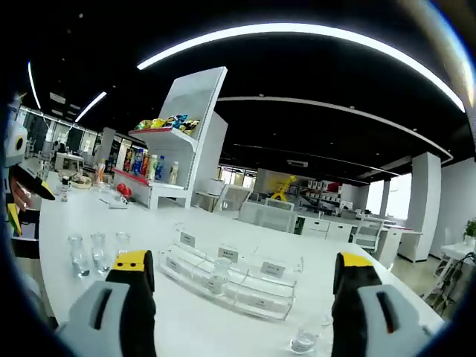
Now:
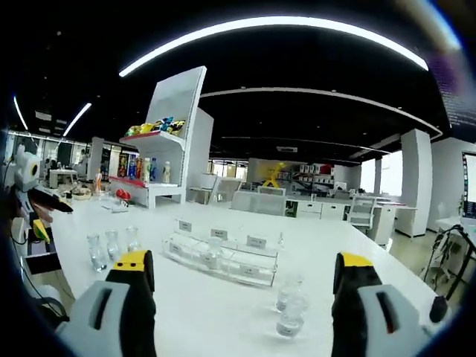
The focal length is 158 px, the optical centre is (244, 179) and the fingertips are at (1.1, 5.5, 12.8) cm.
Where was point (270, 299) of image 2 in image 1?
[282, 335]
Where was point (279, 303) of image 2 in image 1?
[296, 343]
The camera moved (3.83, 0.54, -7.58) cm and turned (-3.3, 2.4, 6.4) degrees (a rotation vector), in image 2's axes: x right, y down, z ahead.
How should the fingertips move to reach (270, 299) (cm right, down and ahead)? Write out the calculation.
In image 1: (282, 335)
Lens distortion: too large to triangulate
Estimated depth ≈ 27.2 cm
Right of the camera ≈ 5.8 cm
Down from the camera ≈ 26.8 cm
From the fingertips = (right, down, depth) − fingertips = (5.8, 26.8, 27.2) − (1.1, 5.5, 12.8) = (4.7, 21.3, 14.4) cm
Between the fingers? no
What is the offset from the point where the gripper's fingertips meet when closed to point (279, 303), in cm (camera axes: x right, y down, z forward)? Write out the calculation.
In image 1: (296, 343)
Lens distortion: too large to triangulate
Estimated depth ≈ 23.0 cm
Right of the camera ≈ 6.8 cm
Down from the camera ≈ 24.3 cm
From the fingertips = (right, down, depth) − fingertips = (6.8, 24.3, 23.0) − (1.1, 5.5, 12.8) = (5.7, 18.8, 10.2) cm
Between the fingers? no
